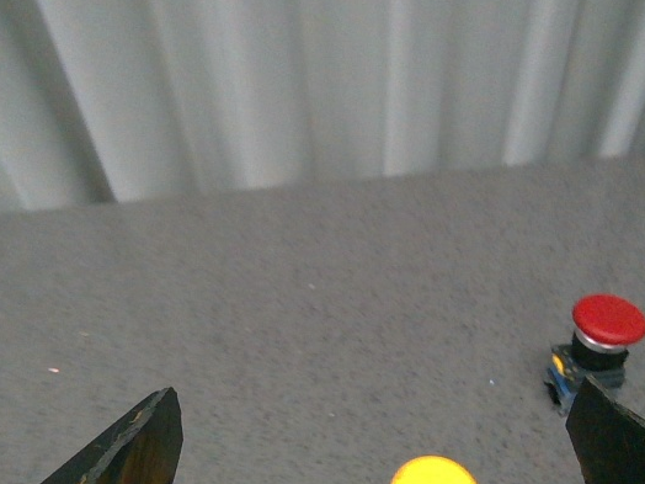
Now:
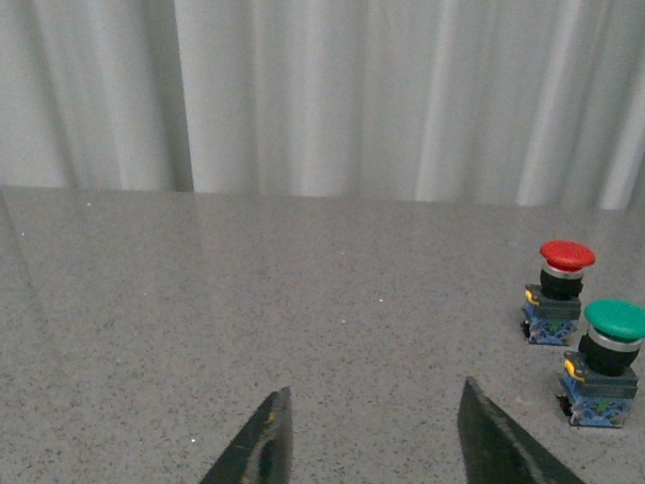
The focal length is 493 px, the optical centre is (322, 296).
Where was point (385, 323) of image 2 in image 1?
[380, 408]
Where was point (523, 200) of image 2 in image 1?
[512, 157]
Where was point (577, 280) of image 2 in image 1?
[623, 350]
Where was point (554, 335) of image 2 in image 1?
hidden
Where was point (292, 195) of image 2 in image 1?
[236, 187]
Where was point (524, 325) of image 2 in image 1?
[549, 386]
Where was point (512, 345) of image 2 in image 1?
[540, 423]
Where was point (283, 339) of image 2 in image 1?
[257, 462]
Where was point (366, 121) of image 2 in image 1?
[312, 87]
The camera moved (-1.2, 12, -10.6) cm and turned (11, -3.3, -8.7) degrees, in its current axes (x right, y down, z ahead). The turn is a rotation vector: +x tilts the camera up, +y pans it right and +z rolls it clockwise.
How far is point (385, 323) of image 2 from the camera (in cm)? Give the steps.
Same point in image 1: (380, 408)
Lens distortion: small
Corrected for the turn = (380, 408) rotated by (-11, 3.3, 8.7) degrees = (387, 525)
Disparity in y = 525 − 323 = 202 px
Pixels from centre = 525 − 296 = 229 px
Depth = (focal length × move down − pixels from centre × move ahead) / disparity = (493 × 12 − 229 × (-10.6)) / 202 = (5916 − (-2427.4)) / 202 = 8343.4 / 202 = 41.3 cm
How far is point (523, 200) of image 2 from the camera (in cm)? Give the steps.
Same point in image 1: (512, 157)
Lens distortion: small
Corrected for the turn = (512, 157) rotated by (-11, 3.3, 8.7) degrees = (551, 284)
Disparity in y = 284 − 200 = 84 px
Pixels from centre = 284 − 296 = -12 px
Depth = (focal length × move down − pixels from centre × move ahead) / disparity = (493 × 12 − (-12) × (-10.6)) / 84 = (5916 − 127.2) / 84 = 5788.8 / 84 = 68.9 cm
